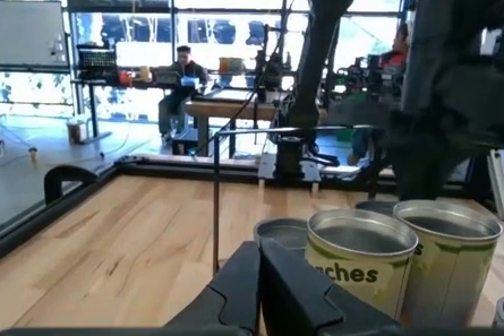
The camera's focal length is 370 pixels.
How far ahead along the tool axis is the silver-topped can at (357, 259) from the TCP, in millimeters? That'd be 94mm.
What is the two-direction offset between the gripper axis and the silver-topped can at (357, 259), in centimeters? In the gripper's own frame, pointing the fingers straight at the silver-topped can at (357, 259) calls for a shift of 6.9cm to the right and 5.7cm down.
